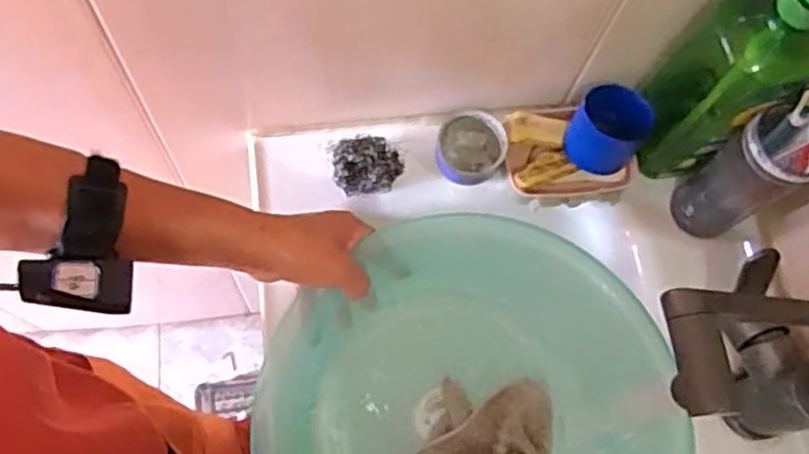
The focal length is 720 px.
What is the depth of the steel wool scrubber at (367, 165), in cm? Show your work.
Edge pixels: (331, 165), (404, 165)
Actual size ≈ 7.0 cm
Size in the image = 404 − 331 = 73 px
Distance = focal length × actual size / size in the image = 720 × 7.0 / 73 = 69.0 cm
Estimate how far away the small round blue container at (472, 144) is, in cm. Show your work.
Edge pixels: (471, 110), (471, 185)
Actual size ≈ 7.1 cm
Size in the image = 185 − 110 = 75 px
Distance = focal length × actual size / size in the image = 720 × 7.1 / 75 = 68.2 cm
